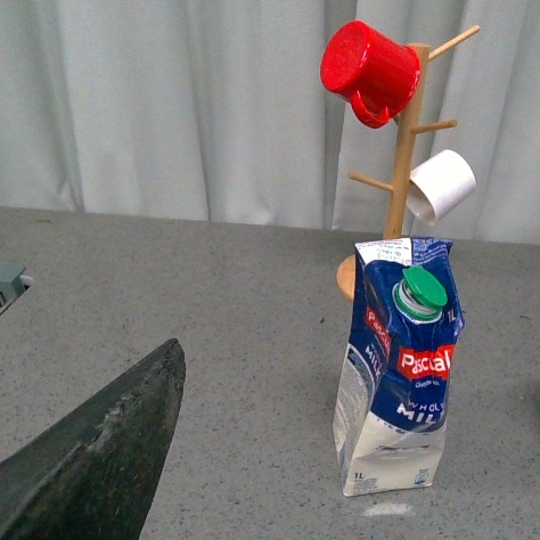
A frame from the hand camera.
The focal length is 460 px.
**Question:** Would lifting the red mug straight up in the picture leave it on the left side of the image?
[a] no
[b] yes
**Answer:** a

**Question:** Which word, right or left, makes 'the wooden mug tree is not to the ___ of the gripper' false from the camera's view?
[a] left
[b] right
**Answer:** b

